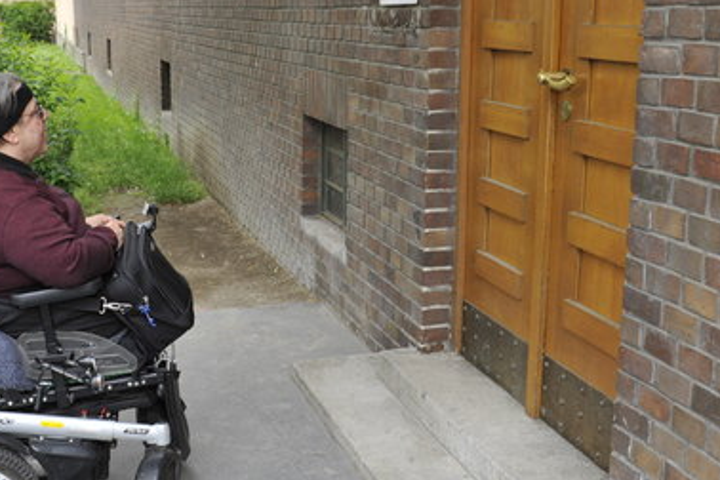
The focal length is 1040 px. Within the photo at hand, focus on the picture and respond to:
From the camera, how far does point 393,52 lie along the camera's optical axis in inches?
199

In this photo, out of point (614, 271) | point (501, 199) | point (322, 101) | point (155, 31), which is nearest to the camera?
point (614, 271)

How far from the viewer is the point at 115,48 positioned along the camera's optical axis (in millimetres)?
19777

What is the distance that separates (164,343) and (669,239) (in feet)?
5.80

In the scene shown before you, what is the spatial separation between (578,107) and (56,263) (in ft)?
6.14

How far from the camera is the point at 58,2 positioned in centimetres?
4183

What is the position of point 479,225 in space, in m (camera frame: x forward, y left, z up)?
(4.65, -0.53, 0.06)

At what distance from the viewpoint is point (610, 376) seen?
3.65 meters

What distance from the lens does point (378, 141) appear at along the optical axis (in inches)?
210

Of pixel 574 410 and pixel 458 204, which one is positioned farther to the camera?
pixel 458 204

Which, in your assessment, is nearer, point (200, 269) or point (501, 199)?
point (501, 199)

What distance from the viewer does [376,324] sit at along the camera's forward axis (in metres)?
5.50

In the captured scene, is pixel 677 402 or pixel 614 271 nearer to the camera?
pixel 677 402

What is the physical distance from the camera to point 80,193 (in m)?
10.4

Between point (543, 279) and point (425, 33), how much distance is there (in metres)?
1.31

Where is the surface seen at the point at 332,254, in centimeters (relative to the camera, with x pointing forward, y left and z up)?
(627, 17, -9)

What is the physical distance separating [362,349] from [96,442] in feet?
7.29

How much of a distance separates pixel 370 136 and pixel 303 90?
1364 mm

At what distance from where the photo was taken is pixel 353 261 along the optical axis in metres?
5.86

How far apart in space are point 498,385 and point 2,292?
2085 mm

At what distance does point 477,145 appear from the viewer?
15.0 feet

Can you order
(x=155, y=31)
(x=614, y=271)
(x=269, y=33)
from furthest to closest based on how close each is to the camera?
(x=155, y=31), (x=269, y=33), (x=614, y=271)

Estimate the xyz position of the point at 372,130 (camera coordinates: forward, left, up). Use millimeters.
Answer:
(5417, -64, 570)
